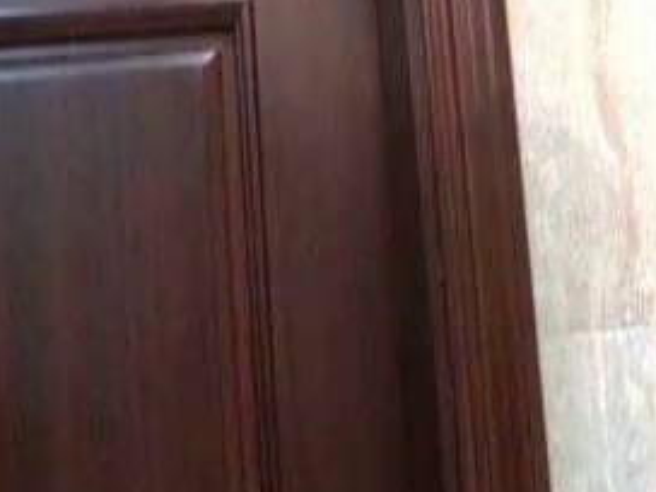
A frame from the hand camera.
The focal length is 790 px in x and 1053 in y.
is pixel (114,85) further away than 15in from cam yep
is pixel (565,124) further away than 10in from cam yep
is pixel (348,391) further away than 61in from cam nope
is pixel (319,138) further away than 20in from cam yep
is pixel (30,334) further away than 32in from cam nope
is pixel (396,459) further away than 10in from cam yep
